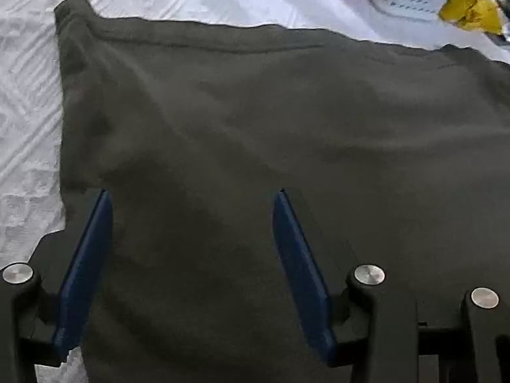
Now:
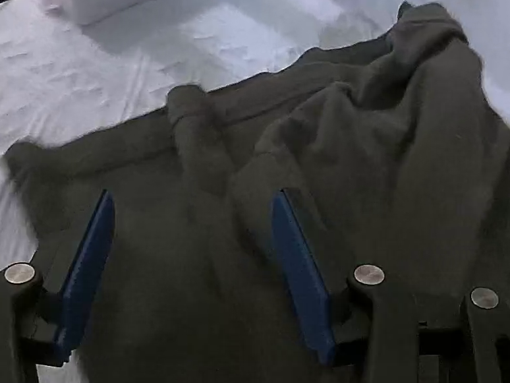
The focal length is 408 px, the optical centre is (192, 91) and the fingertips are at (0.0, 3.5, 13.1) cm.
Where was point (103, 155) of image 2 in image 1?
[136, 33]
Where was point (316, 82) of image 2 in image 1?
[314, 41]
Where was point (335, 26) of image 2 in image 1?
[348, 24]
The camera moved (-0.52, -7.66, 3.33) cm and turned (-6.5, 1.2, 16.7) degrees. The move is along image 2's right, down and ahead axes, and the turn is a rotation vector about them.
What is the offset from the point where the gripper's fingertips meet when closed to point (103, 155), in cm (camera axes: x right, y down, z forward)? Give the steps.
In image 1: (136, 33)
Lens distortion: small
With the camera's turn undone = (136, 33) rotated by (6.5, -1.2, -16.7) degrees = (105, 6)
Disparity in y = 6 - 155 = -149 px
Pixels from centre = 6 - 91 = -85 px
Depth = (focal length × move down - pixels from centre × move ahead) / disparity = (408 × (-7.66) - (-85) × 3.33) / (-149) = (-3125.28 - (-283.05)) / (-149) = -2842.23 / (-149) = 19.1 cm
Right of the camera ≈ -4.3 cm
Down from the camera ≈ 3.1 cm
Offset = (right, down, depth) - fingertips = (-4.3, 3.1, 19.1) - (0.0, 3.5, 13.1) = (-4.3, -0.4, 6.0) cm
Would the fingertips close on that exact spot? no
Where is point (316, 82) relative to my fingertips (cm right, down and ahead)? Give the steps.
In image 1: (314, 41)
Lens distortion: small
With the camera's turn undone = (314, 41) rotated by (6.5, -1.2, -16.7) degrees = (281, -39)
Disparity in y = -39 - 82 = -121 px
Pixels from centre = -39 - 91 = -130 px
Depth = (focal length × move down - pixels from centre × move ahead) / disparity = (408 × (-7.66) - (-130) × 3.33) / (-121) = (-3125.28 - (-432.9)) / (-121) = -2692.38 / (-121) = 22.3 cm
Right of the camera ≈ 7.0 cm
Down from the camera ≈ -0.5 cm
Offset = (right, down, depth) - fingertips = (7.0, -0.5, 22.3) - (0.0, 3.5, 13.1) = (7.0, -4.0, 9.2) cm
Would the fingertips close on that exact spot? no
